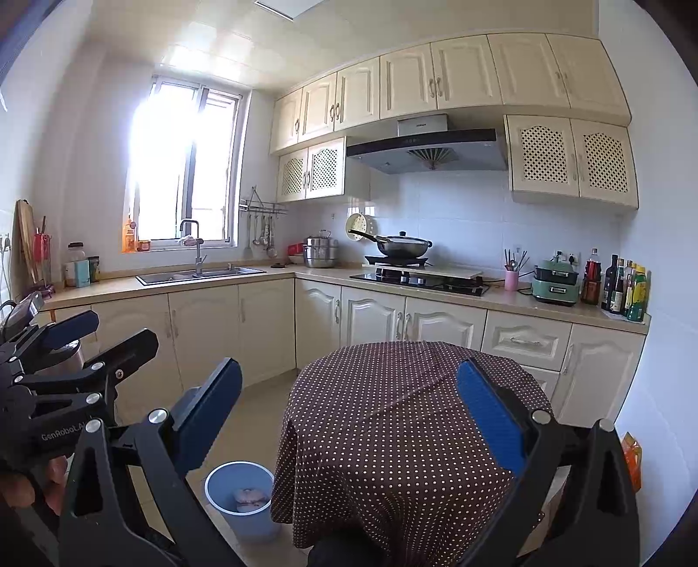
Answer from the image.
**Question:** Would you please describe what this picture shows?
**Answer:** The picture shows a bright kitchen with cream-coloured cabinets, a sink by a window, a pan on the stove, and a cloth-covered table in front, with dark gripper arms with blue tips in the foreground.

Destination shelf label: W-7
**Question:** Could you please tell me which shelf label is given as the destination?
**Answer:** The destination shelf label is W-7.

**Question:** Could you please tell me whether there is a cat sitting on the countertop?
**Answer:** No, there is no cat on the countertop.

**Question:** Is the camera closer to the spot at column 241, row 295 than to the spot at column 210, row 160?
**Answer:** yes

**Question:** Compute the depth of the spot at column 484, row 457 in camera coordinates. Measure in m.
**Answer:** In this image, the depth of the spot at column 484, row 457 is roughly 0.306 m.

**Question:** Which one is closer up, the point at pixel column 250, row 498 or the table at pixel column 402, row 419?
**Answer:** The point at pixel column 250, row 498 and the table at pixel column 402, row 419 differ in depth, and the closer of them is the table.

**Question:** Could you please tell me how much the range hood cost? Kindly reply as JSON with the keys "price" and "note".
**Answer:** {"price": null, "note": "The price of the range hood can't be told from the photo."}

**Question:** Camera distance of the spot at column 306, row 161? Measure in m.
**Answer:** The spot at column 306, row 161 sits 2.000 m from the camera.

